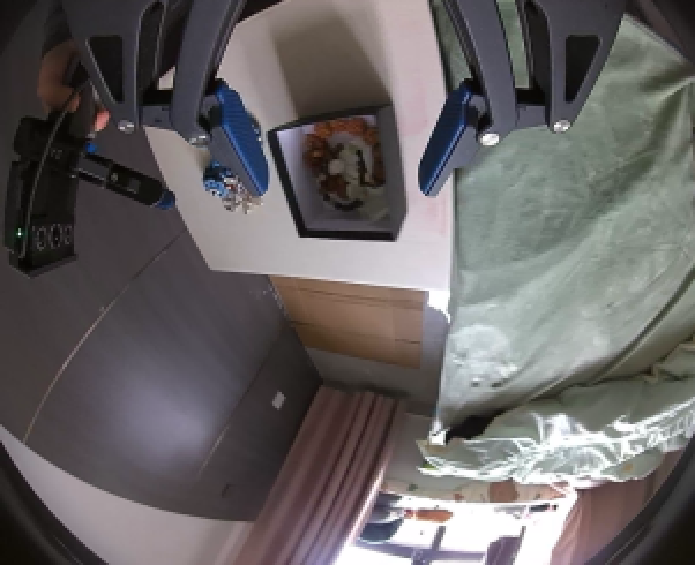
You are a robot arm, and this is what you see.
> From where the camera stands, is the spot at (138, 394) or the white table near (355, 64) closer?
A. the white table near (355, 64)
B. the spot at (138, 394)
A
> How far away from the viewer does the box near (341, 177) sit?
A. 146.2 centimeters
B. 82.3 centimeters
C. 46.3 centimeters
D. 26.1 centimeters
D
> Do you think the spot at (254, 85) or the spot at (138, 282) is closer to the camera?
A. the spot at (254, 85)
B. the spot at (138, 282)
A
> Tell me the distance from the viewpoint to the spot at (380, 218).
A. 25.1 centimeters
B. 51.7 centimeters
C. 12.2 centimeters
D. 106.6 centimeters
A
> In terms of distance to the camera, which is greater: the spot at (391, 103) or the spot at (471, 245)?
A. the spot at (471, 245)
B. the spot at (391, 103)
A
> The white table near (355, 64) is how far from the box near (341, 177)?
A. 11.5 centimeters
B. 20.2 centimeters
A
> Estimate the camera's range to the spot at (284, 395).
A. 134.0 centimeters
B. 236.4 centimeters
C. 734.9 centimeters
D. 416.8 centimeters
A
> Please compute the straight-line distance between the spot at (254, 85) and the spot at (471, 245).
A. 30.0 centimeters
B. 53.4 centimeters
A
